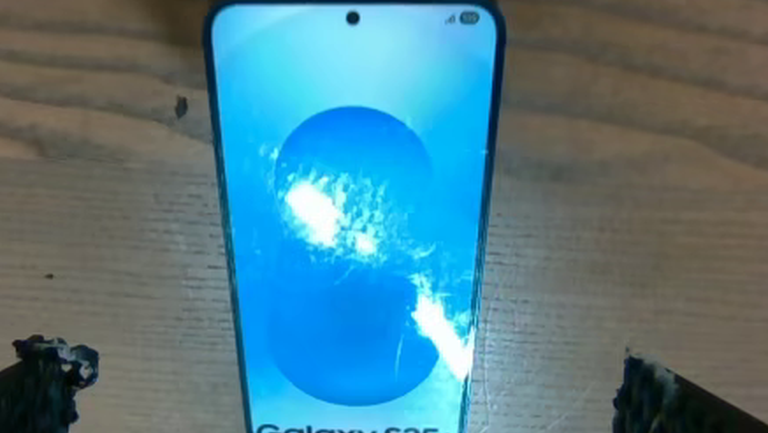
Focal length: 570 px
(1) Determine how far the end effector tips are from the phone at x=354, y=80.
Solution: 8.2 centimeters
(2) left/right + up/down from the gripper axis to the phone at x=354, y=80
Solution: right by 0.1 centimeters; up by 3.3 centimeters
